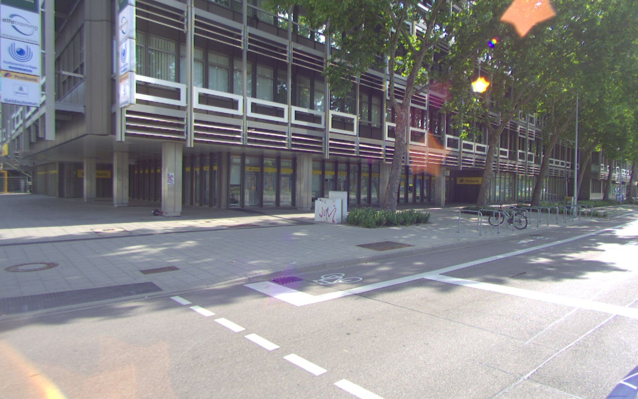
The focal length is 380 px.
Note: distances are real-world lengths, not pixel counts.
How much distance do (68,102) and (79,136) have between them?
169 centimetres

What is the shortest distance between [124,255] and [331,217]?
8.90m

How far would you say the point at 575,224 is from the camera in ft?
61.7

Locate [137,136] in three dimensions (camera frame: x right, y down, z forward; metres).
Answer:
(-7.05, -2.36, 14.90)

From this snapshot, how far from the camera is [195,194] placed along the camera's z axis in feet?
77.1

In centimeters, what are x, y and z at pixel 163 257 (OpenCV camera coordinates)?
(-334, 119, 827)

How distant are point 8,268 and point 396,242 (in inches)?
341

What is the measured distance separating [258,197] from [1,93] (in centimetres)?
1257

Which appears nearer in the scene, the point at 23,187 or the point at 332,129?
the point at 332,129

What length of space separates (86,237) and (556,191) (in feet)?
185

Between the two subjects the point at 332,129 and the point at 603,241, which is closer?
the point at 603,241

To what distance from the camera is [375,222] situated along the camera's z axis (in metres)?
14.8

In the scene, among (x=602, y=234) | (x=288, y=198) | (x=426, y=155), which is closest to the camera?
(x=602, y=234)

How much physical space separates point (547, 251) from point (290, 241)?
700 cm

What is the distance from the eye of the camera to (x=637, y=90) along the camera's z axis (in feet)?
55.7

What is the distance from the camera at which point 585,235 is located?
1398 cm

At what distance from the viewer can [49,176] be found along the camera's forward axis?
36.7 meters

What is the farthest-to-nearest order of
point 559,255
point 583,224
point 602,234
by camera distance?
point 583,224 → point 602,234 → point 559,255

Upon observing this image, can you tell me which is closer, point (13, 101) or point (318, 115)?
point (13, 101)

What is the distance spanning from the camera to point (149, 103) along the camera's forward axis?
15057 millimetres

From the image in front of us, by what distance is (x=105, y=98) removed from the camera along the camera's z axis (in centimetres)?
1402

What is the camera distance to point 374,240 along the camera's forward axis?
428 inches

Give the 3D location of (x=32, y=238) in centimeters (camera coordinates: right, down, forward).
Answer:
(-745, 98, 1005)
